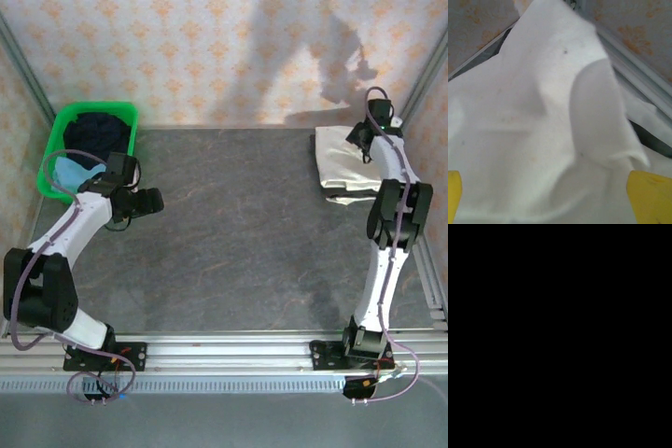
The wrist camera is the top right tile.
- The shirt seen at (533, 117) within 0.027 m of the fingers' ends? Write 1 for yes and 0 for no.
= 0
